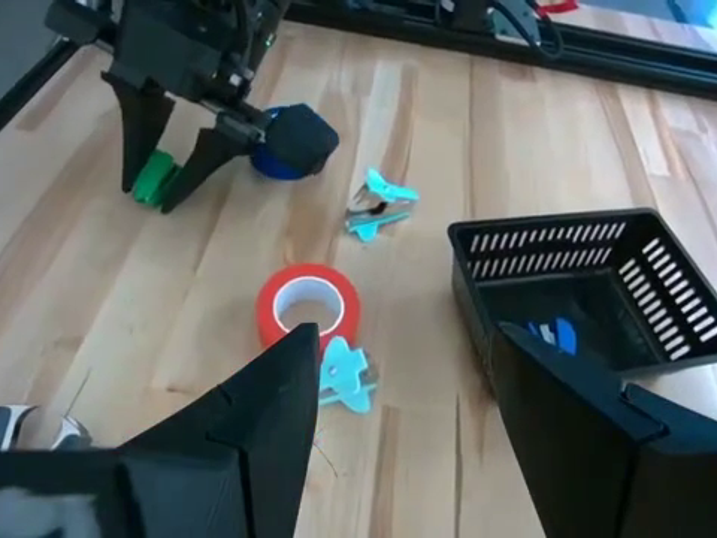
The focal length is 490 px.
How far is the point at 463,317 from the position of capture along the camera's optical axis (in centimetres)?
31.2

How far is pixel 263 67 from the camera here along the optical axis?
1.548ft

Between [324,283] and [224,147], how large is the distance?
109mm

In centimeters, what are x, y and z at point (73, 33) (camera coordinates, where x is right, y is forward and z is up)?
(-16.9, 29.2, 14.0)

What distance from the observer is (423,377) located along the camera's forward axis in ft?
0.969

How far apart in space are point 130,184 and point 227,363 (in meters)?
0.149

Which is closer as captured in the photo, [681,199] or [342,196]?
[342,196]

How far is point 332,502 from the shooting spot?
0.814 feet

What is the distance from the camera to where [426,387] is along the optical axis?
29.1 centimetres

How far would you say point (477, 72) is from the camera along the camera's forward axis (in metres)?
0.513

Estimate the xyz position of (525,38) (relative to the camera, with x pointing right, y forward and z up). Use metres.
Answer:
(0.175, 0.502, 0.241)

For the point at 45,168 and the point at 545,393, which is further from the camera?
the point at 45,168

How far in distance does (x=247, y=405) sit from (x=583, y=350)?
0.973 ft

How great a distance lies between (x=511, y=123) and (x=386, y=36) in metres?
0.177

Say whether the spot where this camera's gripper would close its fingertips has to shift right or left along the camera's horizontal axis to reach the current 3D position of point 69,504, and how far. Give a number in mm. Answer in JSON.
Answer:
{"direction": "left", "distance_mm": 34}

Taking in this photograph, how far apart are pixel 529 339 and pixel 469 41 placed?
0.507 meters

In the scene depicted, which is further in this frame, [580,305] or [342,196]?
[342,196]

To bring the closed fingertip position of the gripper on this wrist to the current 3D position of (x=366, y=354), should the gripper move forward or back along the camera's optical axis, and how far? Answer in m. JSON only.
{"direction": "forward", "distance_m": 0.188}

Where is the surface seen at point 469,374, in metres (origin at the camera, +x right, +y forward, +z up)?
(0.069, 0.299, -0.065)

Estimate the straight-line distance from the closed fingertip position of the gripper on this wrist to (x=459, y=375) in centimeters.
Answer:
20.1

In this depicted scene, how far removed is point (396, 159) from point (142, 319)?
0.235m

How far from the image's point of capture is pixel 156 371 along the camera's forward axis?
0.919 feet

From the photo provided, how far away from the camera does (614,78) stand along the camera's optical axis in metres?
0.527

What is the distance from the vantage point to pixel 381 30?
525 mm

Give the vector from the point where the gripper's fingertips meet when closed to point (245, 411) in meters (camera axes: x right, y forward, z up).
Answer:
(-0.029, -0.042, -0.001)

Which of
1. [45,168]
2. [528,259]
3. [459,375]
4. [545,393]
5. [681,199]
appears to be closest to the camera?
[545,393]

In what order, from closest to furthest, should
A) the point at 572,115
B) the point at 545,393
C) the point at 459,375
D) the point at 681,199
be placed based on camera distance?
the point at 545,393 → the point at 459,375 → the point at 681,199 → the point at 572,115
